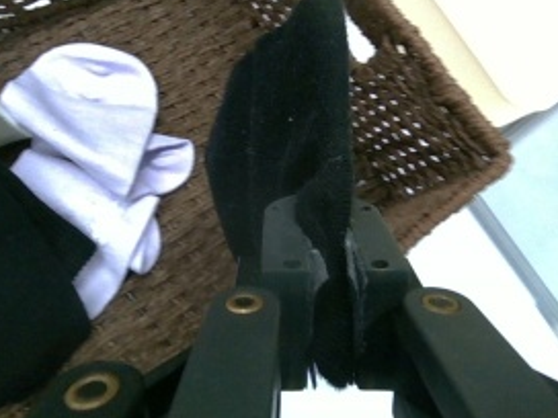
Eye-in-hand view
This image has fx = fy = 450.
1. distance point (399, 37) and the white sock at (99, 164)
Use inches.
7.0
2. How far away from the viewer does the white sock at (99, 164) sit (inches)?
9.9
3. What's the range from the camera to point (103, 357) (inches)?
10.2
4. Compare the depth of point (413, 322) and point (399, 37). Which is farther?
point (399, 37)
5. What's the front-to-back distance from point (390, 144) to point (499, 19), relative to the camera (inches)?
3.2
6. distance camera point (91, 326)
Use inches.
10.1
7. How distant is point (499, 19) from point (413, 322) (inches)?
15.4
